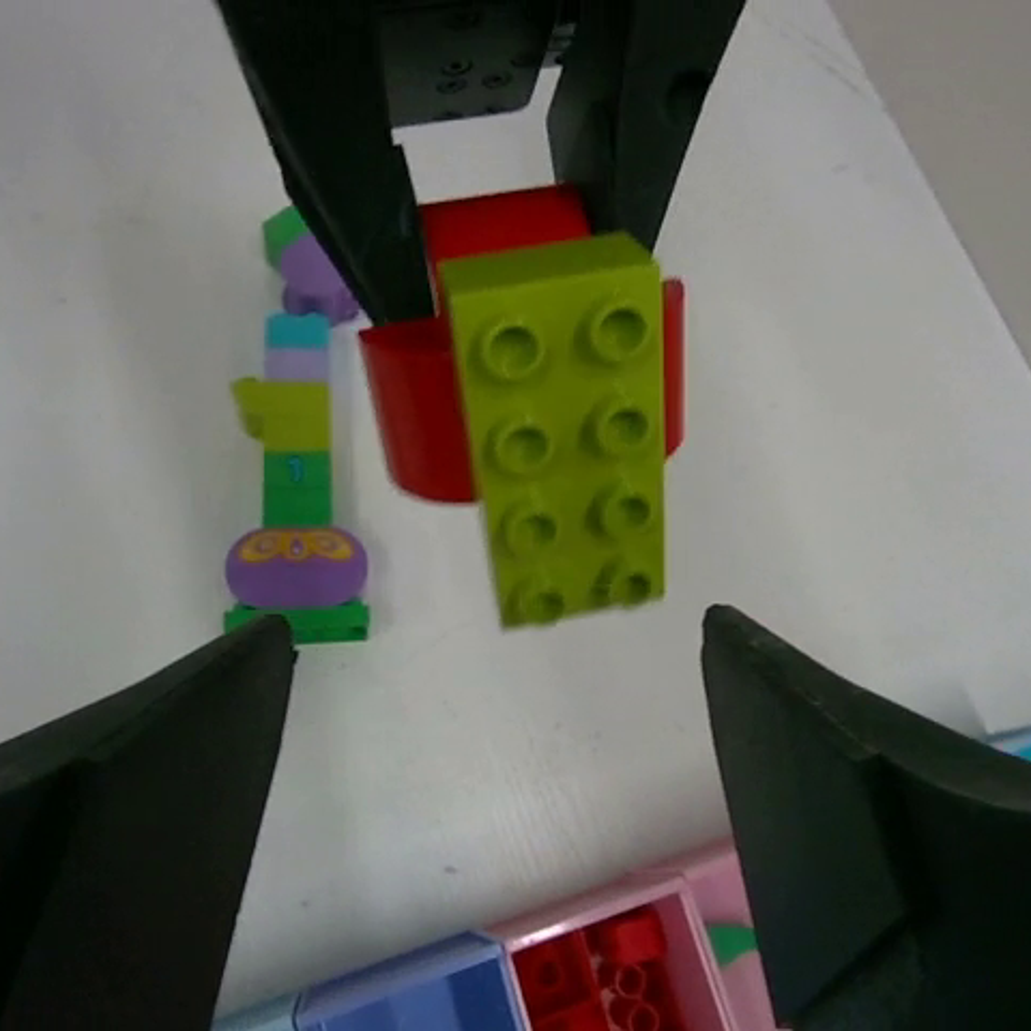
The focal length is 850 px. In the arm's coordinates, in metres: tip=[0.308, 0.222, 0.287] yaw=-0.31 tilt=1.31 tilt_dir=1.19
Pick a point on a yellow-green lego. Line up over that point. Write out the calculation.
Yellow-green lego: at (557, 321)
Going straight down, the gripper lands at: (376, 801)
Error right in the picture ~ 0.000 m
Error up in the picture ~ 0.034 m
Picture right, in the arm's axes = (cos(yaw), sin(yaw)) = (cos(-0.31), sin(-0.31)) = (0.952, -0.305)
Picture up, in the arm's axes = (-sin(yaw), cos(yaw)) = (0.305, 0.952)
Move = error right * picture right + error up * picture up = 0.000 * (0.952, -0.305) + 0.034 * (0.305, 0.952) = (0.010, 0.032) m
Goal = tip + move = (0.308, 0.222) + (0.010, 0.032) = (0.318, 0.254) m
Distance to move = sqrt(0.010**2 + 0.032**2) = 0.034 m
Lined up before moving (within 0.02 m)? 0.034 >= 0.02, so no
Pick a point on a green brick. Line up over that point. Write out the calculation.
Green brick: at (334, 623)
Going straight down, the gripper lands at: (376, 801)
Error right in the picture ~ -0.025 m
Error up in the picture ~ 0.073 m
Picture right, in the arm's axes = (cos(yaw), sin(yaw)) = (cos(-0.31), sin(-0.31)) = (0.952, -0.305)
Picture up, in the arm's axes = (-sin(yaw), cos(yaw)) = (0.305, 0.952)
Move = error right * picture right + error up * picture up = -0.025 * (0.952, -0.305) + 0.073 * (0.305, 0.952) = (-0.002, 0.077) m
Goal = tip + move = (0.308, 0.222) + (-0.002, 0.077) = (0.306, 0.299) m
Distance to move = sqrt((-0.002)**2 + 0.077**2) = 0.077 m
Lined up before moving (within 0.02 m)? 0.077 >= 0.02, so no
